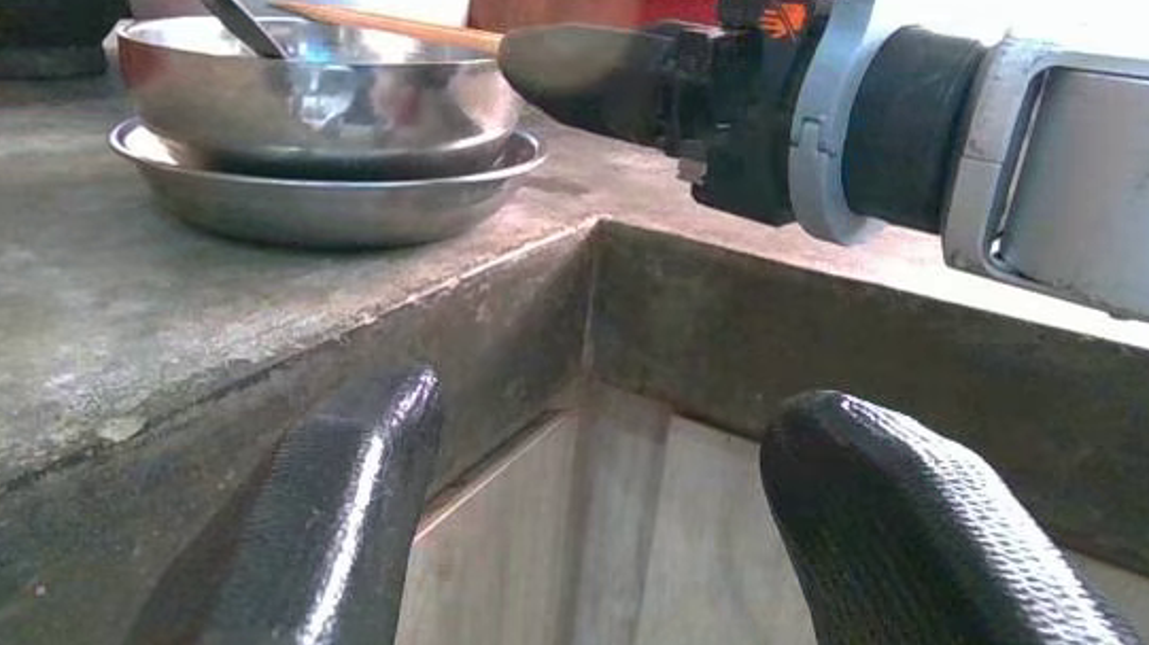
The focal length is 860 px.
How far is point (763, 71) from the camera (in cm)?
21.2
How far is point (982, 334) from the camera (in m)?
0.30
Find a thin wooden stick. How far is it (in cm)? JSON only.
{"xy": [485, 43], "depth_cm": 31.3}
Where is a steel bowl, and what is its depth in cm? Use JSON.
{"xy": [362, 102], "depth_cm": 27.2}
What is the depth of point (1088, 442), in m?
0.29
